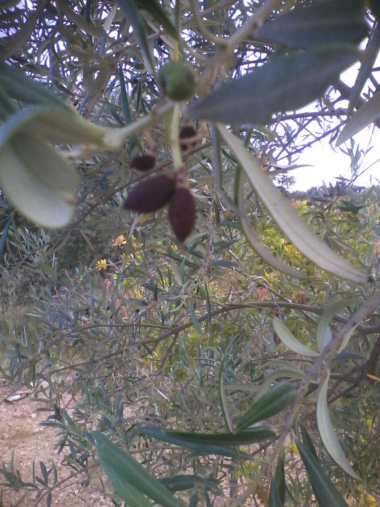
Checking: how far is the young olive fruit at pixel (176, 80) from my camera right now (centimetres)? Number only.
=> 15.1
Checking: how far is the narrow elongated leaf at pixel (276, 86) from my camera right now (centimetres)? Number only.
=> 15.6
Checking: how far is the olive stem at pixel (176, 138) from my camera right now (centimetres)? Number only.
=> 15.2
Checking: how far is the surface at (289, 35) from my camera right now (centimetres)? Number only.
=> 18.7
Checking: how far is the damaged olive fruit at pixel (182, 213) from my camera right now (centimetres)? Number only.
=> 15.8
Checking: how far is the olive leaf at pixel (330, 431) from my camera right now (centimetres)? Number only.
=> 27.1
